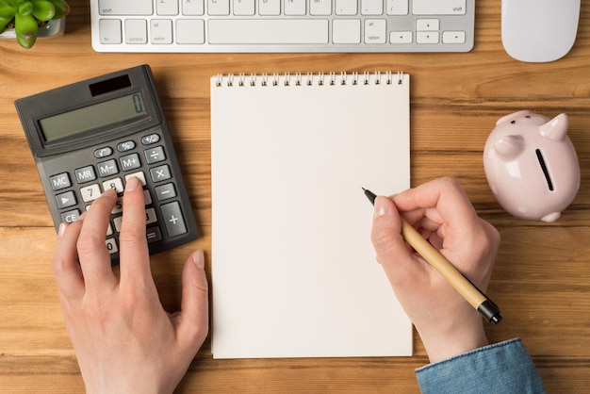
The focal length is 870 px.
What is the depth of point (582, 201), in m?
0.66
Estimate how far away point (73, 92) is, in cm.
64.8
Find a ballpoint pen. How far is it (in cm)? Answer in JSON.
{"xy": [448, 270], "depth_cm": 59.0}
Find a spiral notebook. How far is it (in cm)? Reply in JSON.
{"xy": [306, 214], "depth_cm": 65.8}
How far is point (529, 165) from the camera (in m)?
0.61
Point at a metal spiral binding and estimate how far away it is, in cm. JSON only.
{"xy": [309, 78], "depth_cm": 66.0}
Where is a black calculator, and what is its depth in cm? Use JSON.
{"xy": [109, 154], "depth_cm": 64.8}
